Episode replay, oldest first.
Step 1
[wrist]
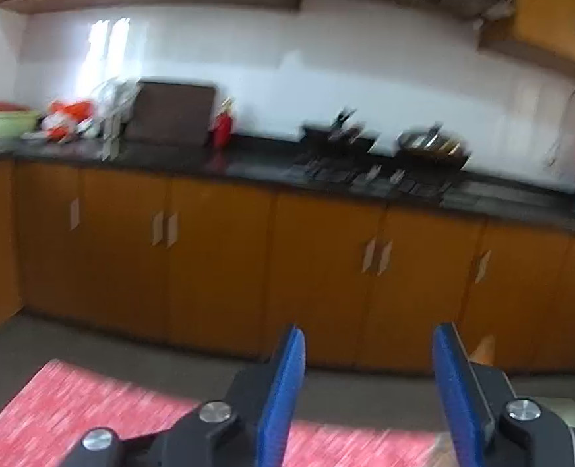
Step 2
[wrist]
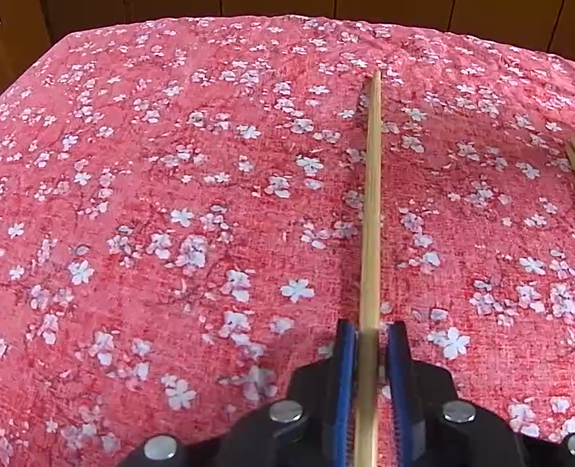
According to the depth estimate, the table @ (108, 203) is 0.17 m from the camera.
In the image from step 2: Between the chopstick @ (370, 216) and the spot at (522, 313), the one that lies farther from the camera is the chopstick @ (370, 216).
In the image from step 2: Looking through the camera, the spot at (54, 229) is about 0.17 m away.
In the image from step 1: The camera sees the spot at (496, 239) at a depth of 1.33 m.
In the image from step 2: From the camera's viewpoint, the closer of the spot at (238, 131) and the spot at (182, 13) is the spot at (238, 131).
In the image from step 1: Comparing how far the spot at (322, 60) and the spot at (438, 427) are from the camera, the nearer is the spot at (438, 427).
